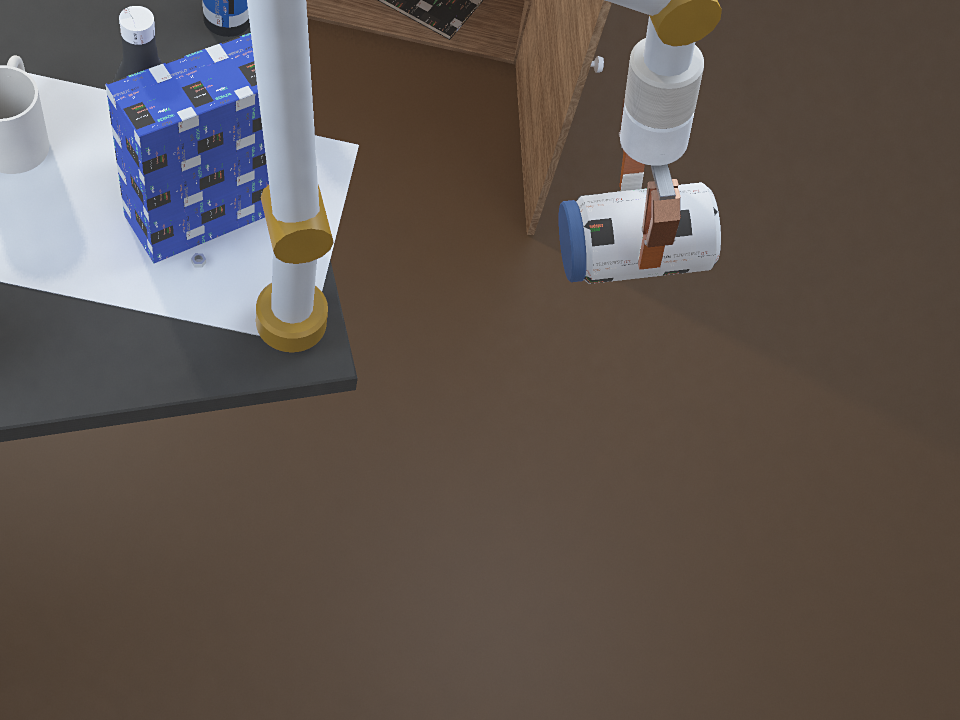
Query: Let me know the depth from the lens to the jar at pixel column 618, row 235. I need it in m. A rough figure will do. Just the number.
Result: 1.3
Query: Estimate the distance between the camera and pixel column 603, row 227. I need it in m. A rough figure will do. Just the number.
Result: 1.3
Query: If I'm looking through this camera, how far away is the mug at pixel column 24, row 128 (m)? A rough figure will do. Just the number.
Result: 1.3
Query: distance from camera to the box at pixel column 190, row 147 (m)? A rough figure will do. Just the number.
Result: 1.2
